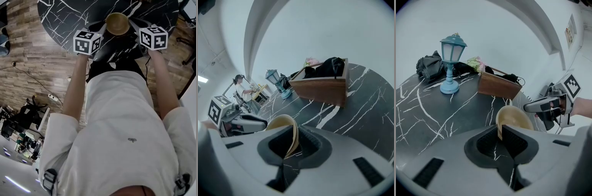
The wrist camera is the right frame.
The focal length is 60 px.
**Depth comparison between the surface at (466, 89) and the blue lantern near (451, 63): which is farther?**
The surface at (466, 89) is the more distant one.

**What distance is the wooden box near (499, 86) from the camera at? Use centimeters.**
Approximately 24.5 centimeters.

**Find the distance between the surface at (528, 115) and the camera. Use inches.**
About 10.9 inches.

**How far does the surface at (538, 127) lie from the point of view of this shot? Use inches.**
Looks like 9.0 inches.

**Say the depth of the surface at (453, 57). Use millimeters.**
123 millimeters from the camera.

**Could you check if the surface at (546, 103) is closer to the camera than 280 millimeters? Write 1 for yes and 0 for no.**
1

